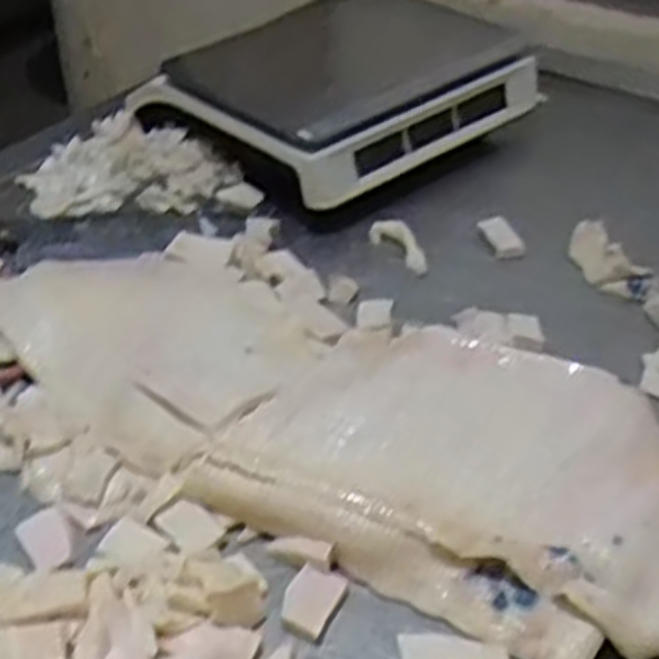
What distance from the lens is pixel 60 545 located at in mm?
625

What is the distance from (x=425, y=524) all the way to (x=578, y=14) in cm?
115.5

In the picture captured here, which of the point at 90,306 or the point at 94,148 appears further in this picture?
the point at 94,148

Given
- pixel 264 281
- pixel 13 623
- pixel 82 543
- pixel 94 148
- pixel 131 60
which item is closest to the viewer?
pixel 13 623

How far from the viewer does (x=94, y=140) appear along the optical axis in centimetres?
102.7

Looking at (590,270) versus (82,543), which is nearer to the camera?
(82,543)

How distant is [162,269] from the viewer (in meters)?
0.838

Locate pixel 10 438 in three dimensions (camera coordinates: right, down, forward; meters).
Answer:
(-0.227, 0.077, 0.688)

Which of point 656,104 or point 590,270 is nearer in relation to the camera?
point 590,270

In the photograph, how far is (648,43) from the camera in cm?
156.7

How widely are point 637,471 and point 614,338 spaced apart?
7.90 inches

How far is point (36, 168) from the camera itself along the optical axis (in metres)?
1.002

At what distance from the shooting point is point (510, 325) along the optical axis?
31.45 inches

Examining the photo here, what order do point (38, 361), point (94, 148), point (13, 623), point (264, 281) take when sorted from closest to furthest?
point (13, 623) → point (38, 361) → point (264, 281) → point (94, 148)

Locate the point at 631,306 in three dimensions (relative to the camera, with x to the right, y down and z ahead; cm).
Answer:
(25.2, -1.9, 82.9)

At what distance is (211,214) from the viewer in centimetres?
94.9

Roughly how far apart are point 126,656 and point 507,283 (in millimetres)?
495

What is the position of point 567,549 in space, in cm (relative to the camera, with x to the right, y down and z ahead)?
(14.1, 13.0, 57.8)

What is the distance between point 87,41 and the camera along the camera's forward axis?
216.1cm

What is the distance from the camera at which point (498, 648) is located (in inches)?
22.32

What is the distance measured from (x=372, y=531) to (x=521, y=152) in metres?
0.616

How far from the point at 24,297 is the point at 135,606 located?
1.093ft

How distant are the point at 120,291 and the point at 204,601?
316 mm
